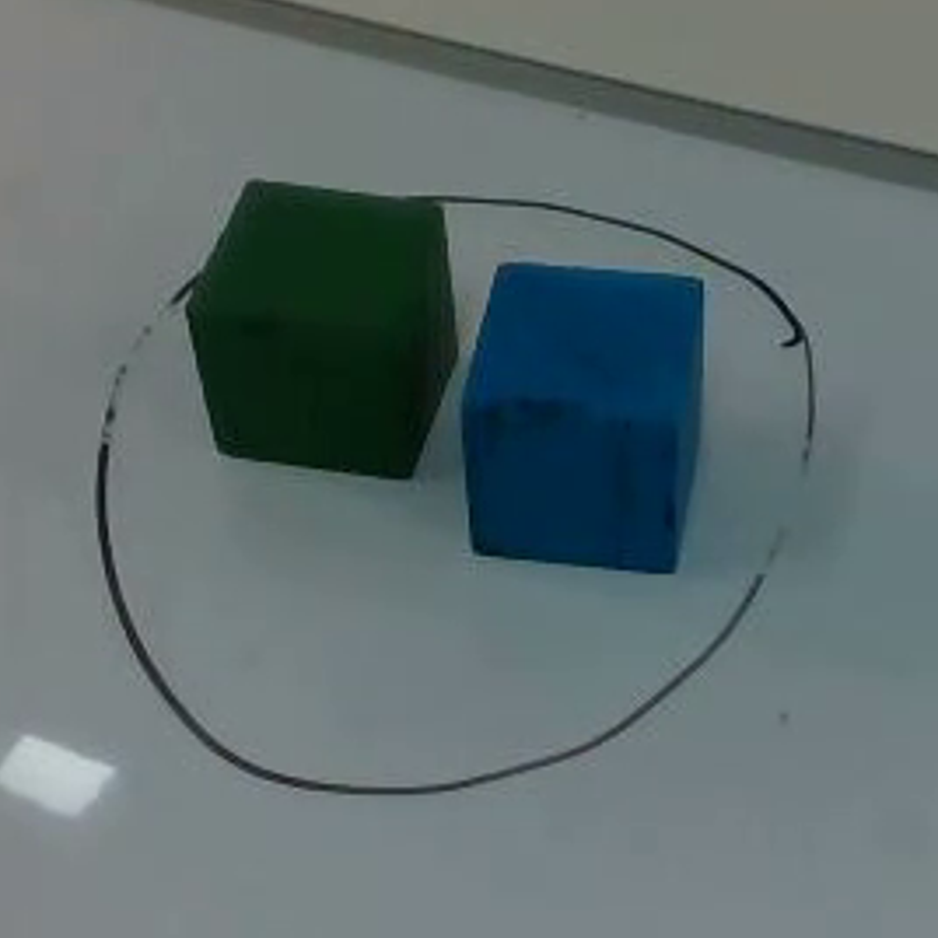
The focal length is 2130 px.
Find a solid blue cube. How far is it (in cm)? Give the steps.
Location: (582, 397)
Edge pixels: (569, 562), (592, 272)
Apparent span = sqrt((592 - 569)^2 + (562 - 272)^2) = 291 px
Real span ≈ 6.7 cm
Distance from the camera = focal length * real span / apparent span = 2130 * 6.7 / 291 = 49.0 cm
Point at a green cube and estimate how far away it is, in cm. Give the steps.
Location: (327, 292)
Edge pixels: (304, 463), (339, 195)
Apparent span = sqrt((339 - 304)^2 + (463 - 195)^2) = 270 px
Real span ≈ 6.5 cm
Distance from the camera = focal length * real span / apparent span = 2130 * 6.5 / 270 = 51.3 cm
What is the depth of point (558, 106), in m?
0.63
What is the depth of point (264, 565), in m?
0.51
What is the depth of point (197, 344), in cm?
49.9
